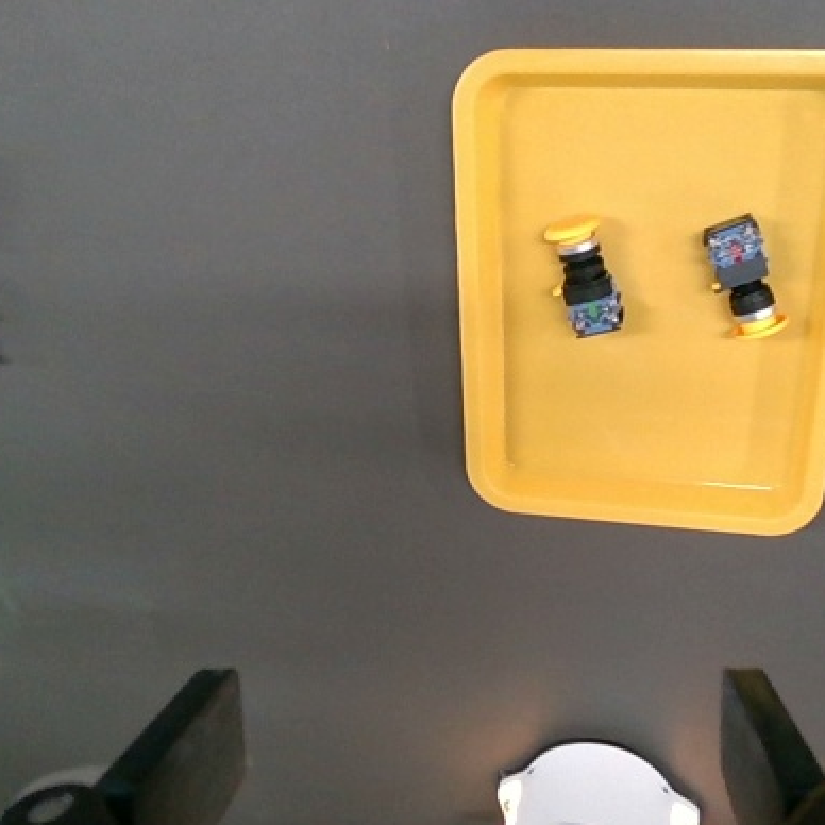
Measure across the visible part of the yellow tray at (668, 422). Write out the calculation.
True size ~ 33.0 cm
Edge pixels: (662, 523), (668, 51)
Size in the image = sqrt((668 - 662)**2 + (523 - 51)**2) = 472 px
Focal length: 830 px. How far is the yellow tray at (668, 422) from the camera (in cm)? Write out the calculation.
Distance from the camera = focal length * true size / size in the image = 830 * 33.0 / 472 = 58.0 cm
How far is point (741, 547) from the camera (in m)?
0.649
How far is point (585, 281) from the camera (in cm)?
56.0
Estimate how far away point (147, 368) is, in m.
0.691
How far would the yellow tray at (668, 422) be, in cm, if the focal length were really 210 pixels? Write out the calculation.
Distance from the camera = focal length * true size / size in the image = 210 * 33.0 / 472 = 14.7 cm
